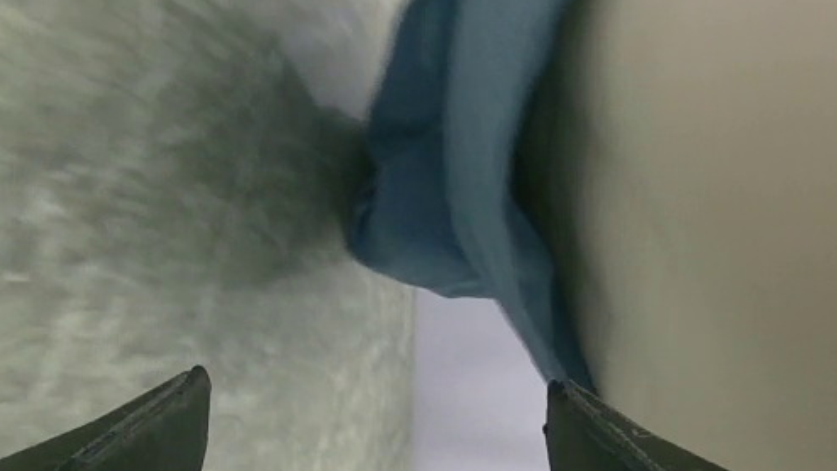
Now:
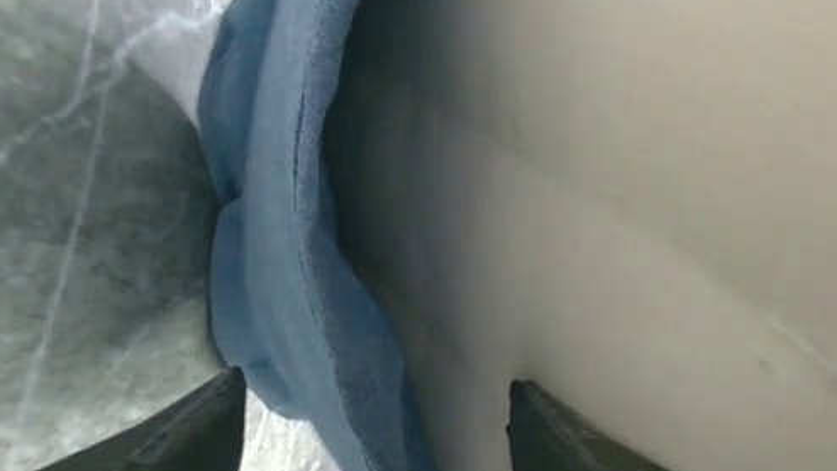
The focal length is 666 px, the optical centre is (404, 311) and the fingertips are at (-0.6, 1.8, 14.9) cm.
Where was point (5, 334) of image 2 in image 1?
[192, 264]
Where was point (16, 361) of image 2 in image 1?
[197, 287]
